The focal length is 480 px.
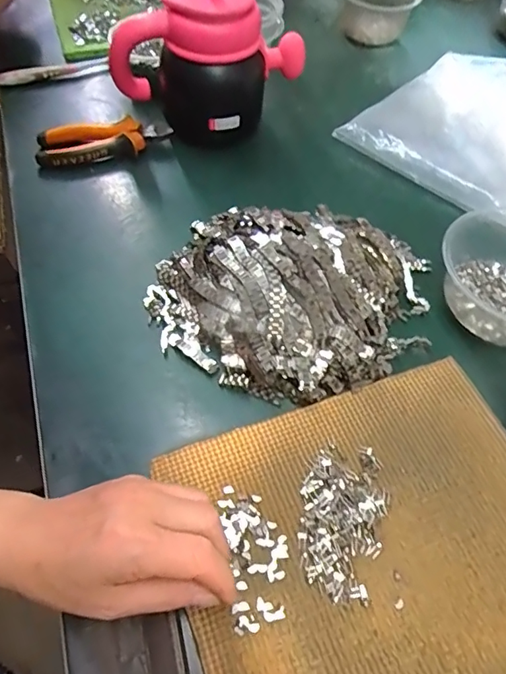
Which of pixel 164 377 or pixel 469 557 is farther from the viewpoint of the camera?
pixel 164 377

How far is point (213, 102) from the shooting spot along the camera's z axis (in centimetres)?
53.0

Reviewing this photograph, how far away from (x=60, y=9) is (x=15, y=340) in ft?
2.361

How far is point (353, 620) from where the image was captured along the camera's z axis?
1.005ft

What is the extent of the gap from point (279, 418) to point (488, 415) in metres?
0.167

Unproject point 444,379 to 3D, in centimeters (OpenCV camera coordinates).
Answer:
(15.9, 3.5, 40.7)

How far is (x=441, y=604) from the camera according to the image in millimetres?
316

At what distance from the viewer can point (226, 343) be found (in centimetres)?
39.2

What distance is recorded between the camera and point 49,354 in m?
0.408

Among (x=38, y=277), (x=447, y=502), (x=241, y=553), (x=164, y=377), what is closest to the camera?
(x=241, y=553)

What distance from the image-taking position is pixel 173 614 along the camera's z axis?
0.288 meters

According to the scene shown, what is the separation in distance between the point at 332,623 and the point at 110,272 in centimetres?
34.4

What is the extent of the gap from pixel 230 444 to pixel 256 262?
14.8cm

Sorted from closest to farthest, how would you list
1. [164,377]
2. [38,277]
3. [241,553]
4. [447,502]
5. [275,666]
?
[275,666] < [241,553] < [447,502] < [164,377] < [38,277]

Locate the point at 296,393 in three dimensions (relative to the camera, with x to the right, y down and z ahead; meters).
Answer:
(0.035, 0.046, 0.393)

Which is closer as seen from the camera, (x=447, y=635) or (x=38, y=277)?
(x=447, y=635)

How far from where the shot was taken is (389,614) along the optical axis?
31.0 cm

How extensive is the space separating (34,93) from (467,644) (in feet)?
2.403

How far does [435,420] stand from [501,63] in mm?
533

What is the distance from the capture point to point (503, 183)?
0.537 meters

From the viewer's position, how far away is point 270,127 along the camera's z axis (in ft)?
1.920

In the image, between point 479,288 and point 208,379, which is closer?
point 208,379

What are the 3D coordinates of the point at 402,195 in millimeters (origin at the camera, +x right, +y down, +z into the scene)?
(173, -165, 565)
